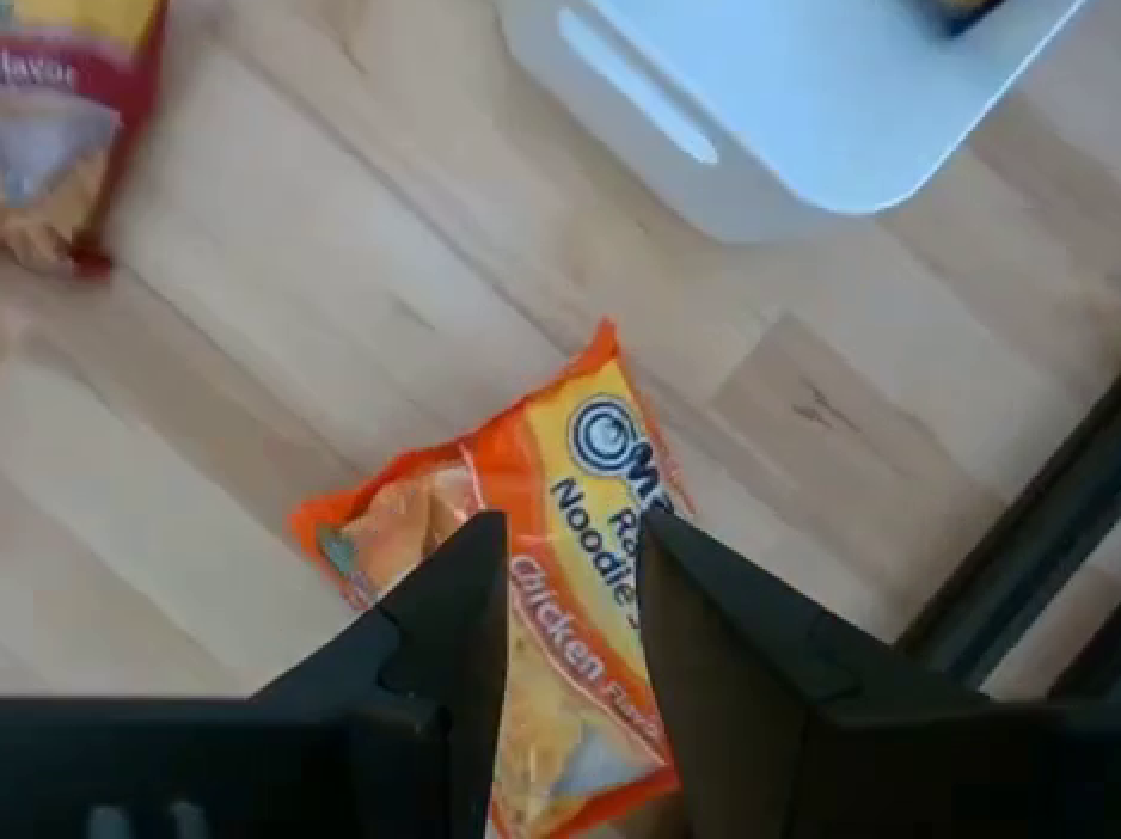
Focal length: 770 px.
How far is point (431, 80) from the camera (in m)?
0.254
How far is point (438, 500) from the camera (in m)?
0.224
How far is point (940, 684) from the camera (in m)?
0.061
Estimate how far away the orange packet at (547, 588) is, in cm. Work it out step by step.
True span ≈ 12.2 cm
Edge pixels: (458, 438), (668, 789)
Span in the image = √((668 - 458)² + (789 - 438)²) = 409 px
Depth = focal length · true span / span in the image = 770 · 12.2 / 409 = 23.0 cm
